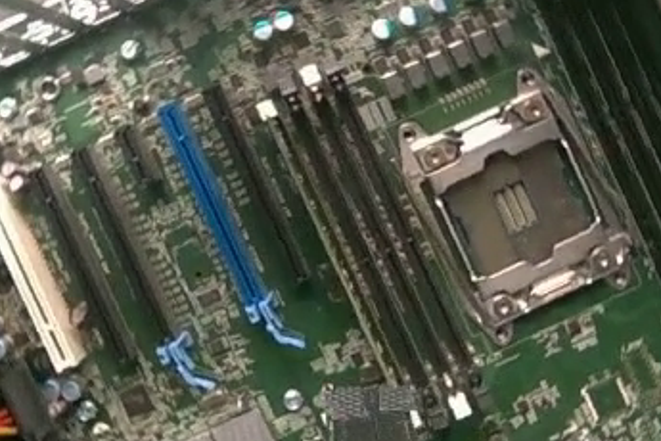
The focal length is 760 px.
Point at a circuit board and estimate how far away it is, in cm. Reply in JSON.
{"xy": [242, 173], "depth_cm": 31.8}
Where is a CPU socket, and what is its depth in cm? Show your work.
Pixel: (518, 194)
Opposite edges: (478, 115), (564, 295)
Span in pixels = sqrt((564 - 478)**2 + (295 - 115)**2) = 199 px
True span ~ 8.5 cm
Distance = focal length * true span / span in pixels = 760 * 8.5 / 199 = 32.5 cm
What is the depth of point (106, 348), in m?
0.327
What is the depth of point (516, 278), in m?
0.321
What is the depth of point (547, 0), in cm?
32.5
